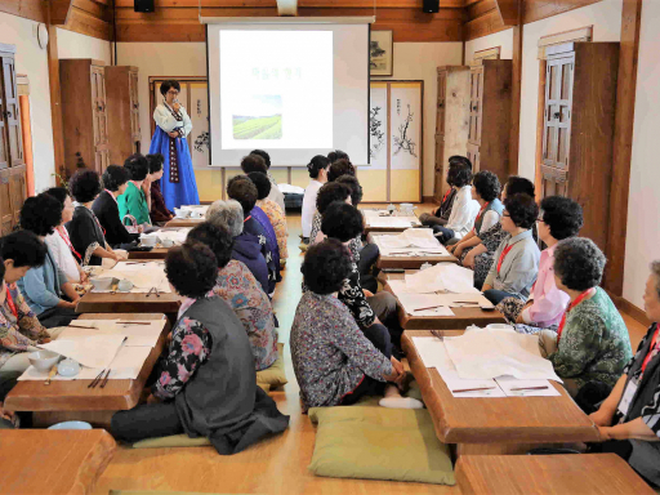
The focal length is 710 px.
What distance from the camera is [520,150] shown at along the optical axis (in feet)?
25.5

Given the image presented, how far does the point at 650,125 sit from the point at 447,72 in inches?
179

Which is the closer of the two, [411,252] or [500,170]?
[411,252]

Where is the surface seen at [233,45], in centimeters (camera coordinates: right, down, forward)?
(-122, -256, 901)

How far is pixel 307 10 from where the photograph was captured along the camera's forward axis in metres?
9.35

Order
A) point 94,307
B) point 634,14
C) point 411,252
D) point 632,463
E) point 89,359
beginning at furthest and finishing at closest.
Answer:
point 634,14
point 411,252
point 94,307
point 89,359
point 632,463

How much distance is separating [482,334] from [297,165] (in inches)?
277

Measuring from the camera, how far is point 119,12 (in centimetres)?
943

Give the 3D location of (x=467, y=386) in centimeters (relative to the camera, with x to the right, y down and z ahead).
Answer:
(46, 46, 238)

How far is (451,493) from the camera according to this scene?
8.31ft

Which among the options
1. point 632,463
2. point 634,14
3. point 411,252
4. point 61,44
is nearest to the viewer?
point 632,463

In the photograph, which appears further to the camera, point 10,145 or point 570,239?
point 10,145

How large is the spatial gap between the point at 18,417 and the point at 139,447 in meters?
0.47

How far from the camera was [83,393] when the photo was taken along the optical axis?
239 centimetres

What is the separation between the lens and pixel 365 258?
4574 millimetres

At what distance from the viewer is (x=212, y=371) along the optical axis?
270cm

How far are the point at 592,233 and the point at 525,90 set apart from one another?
2.68 meters

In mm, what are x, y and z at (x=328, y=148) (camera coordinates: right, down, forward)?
(-26, -1307, 9422)

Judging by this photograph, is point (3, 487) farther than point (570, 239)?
No

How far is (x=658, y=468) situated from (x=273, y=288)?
3.16 metres

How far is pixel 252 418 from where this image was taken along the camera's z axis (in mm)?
2863

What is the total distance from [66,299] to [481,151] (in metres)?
5.38

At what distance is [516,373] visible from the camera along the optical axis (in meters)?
2.45
